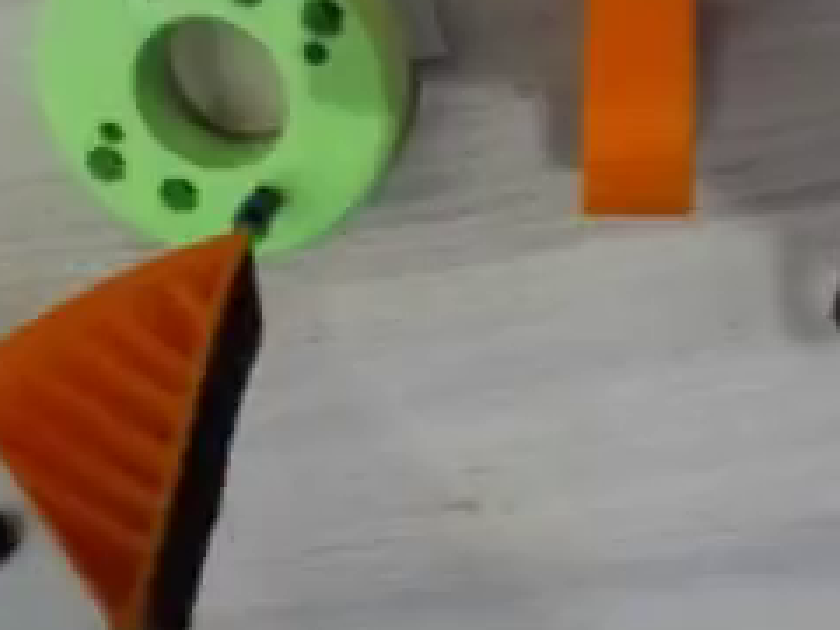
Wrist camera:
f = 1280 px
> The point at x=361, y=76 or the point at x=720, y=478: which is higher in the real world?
The point at x=361, y=76.
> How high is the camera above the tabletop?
29.5 cm.
